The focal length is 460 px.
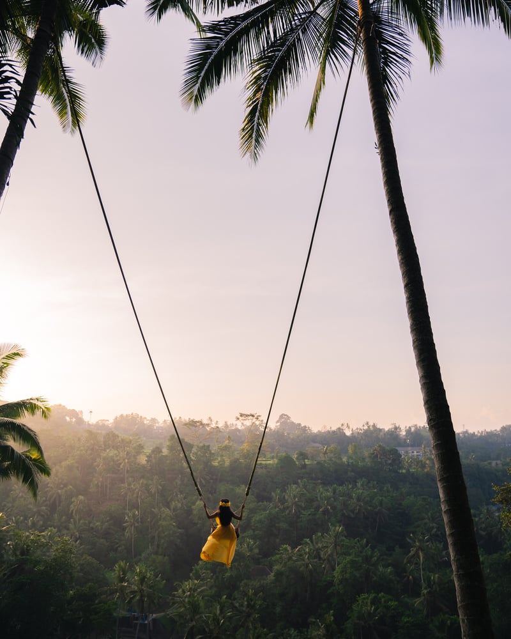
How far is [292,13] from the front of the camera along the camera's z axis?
709cm

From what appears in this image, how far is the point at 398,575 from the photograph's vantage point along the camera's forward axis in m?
54.1

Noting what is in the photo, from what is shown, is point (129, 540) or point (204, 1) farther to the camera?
point (129, 540)

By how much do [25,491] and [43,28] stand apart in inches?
2747

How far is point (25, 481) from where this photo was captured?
12.6 metres

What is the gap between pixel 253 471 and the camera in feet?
24.5

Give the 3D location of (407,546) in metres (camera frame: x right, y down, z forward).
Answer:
(20.48, 30.66, 62.62)

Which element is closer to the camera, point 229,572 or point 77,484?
point 229,572

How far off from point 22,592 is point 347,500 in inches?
1816

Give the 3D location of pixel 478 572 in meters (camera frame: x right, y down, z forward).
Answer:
(1.78, 2.02, 3.70)

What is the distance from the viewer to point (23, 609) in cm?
3092

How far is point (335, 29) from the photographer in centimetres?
718

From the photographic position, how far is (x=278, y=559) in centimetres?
4941

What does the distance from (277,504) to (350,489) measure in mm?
13462

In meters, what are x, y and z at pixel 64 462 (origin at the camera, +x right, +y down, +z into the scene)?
(-28.83, 21.58, 70.12)

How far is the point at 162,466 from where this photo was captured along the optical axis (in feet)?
238

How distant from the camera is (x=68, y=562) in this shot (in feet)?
111

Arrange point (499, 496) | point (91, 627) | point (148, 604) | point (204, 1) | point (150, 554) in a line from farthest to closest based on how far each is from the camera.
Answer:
point (150, 554)
point (148, 604)
point (91, 627)
point (499, 496)
point (204, 1)

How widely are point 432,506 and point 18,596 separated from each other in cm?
5736

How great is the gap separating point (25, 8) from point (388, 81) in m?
5.35

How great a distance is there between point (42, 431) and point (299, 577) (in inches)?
2101

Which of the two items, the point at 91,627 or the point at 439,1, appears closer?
the point at 439,1

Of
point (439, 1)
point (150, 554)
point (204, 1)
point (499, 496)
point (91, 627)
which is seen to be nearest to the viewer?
point (439, 1)
